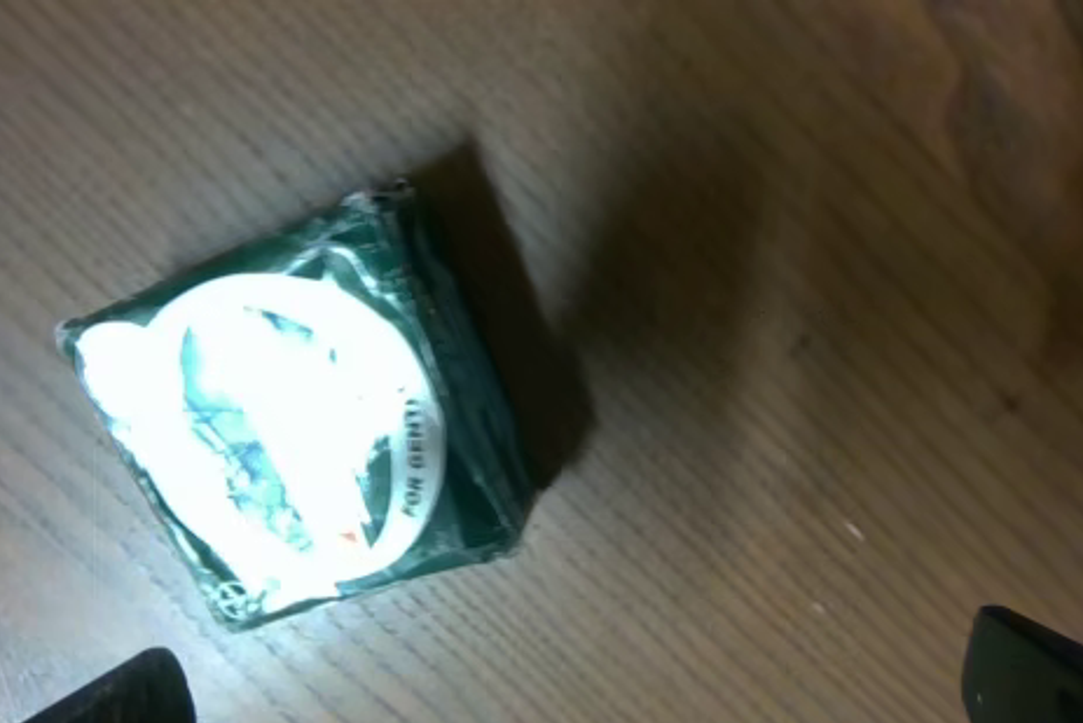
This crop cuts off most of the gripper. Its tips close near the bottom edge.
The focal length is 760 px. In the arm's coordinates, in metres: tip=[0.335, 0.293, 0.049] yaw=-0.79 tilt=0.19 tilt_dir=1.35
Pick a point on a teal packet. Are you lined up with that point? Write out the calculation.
Teal packet: pixel (293, 389)
Going straight down, the gripper lands at: (585, 519)
Gap right in the picture ~ -0.043 m
Gap up in the picture ~ 0.032 m
Picture right, in the arm's axes = (cos(yaw), sin(yaw)) = (cos(-0.79), sin(-0.79)) = (0.704, -0.710)
Picture up, in the arm's axes = (-sin(yaw), cos(yaw)) = (0.710, 0.704)
Move = gap right * picture right + gap up * picture up = -0.043 * (0.704, -0.710) + 0.032 * (0.710, 0.704) = (-0.008, 0.053) m
Target = tip + move = (0.335, 0.293) + (-0.008, 0.053) = (0.327, 0.346) m
Distance to move = sqrt((-0.008)**2 + 0.053**2) = 0.054 m
Lined up (within 0.02 m)? 0.054 >= 0.02, so no
